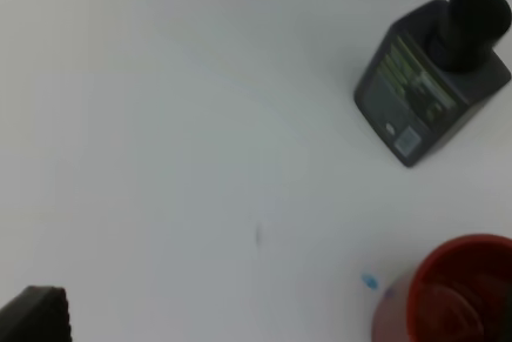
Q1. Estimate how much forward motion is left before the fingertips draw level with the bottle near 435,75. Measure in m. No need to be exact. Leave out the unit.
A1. 0.24

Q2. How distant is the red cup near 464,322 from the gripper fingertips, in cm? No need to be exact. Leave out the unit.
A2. 31

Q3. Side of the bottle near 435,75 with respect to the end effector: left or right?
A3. right

